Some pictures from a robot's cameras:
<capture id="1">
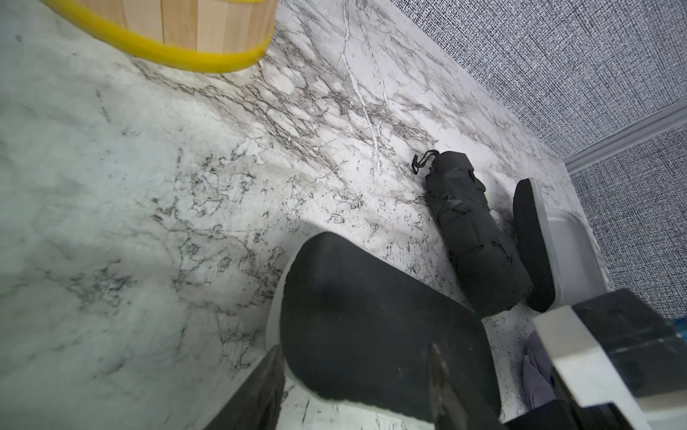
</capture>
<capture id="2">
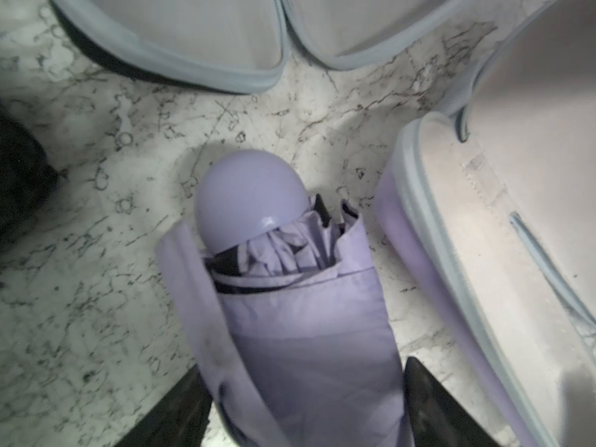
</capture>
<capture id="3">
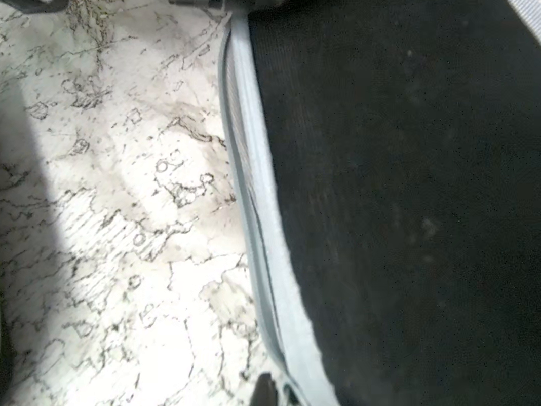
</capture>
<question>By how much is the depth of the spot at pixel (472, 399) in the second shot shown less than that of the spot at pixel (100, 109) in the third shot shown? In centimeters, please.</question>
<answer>3.7 centimetres</answer>
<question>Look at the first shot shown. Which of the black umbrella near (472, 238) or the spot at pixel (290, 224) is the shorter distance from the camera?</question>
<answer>the spot at pixel (290, 224)</answer>
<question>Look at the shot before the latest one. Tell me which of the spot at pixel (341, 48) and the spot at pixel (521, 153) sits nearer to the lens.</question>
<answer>the spot at pixel (341, 48)</answer>
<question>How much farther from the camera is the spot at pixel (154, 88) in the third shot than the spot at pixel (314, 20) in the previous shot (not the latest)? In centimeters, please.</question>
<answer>5.2 centimetres</answer>
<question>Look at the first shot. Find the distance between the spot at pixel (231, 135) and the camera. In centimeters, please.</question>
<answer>17.0 centimetres</answer>
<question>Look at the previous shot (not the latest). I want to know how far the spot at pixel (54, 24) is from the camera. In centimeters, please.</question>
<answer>10.4 centimetres</answer>
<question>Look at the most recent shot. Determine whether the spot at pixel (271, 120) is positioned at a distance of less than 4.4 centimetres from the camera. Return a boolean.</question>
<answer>false</answer>
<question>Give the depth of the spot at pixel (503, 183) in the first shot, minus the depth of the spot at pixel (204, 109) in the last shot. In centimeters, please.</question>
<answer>25.9 centimetres</answer>
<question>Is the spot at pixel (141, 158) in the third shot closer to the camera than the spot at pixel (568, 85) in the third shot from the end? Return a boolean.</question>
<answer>true</answer>
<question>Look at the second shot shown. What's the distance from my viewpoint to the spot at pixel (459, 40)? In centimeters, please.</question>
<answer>13.7 centimetres</answer>
